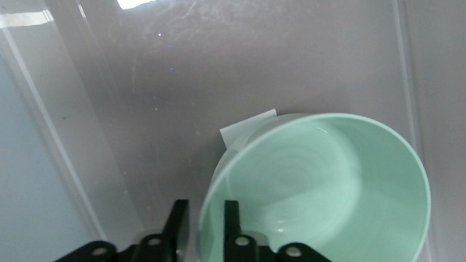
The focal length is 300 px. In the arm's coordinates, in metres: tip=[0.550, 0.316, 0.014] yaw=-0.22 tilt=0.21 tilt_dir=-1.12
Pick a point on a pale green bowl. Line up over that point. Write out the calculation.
Pale green bowl: at (333, 182)
Going straight down, the gripper lands at: (206, 218)
Error right in the image ≈ 0.084 m
Error up in the image ≈ 0.002 m
Image right, in the arm's axes = (cos(yaw), sin(yaw)) = (cos(-0.22), sin(-0.22)) = (0.976, -0.218)
Image up, in the arm's axes = (-sin(yaw), cos(yaw)) = (0.218, 0.976)
Move = error right * image right + error up * image up = 0.084 * (0.976, -0.218) + 0.002 * (0.218, 0.976) = (0.082, -0.016) m
Goal = tip + move = (0.550, 0.316) + (0.082, -0.016) = (0.632, 0.300) m
Length of the move = sqrt(0.082^2 + (-0.016)^2) = 0.084 m
Lined up to begin with (within 0.02 m)? 0.084 >= 0.02, so no
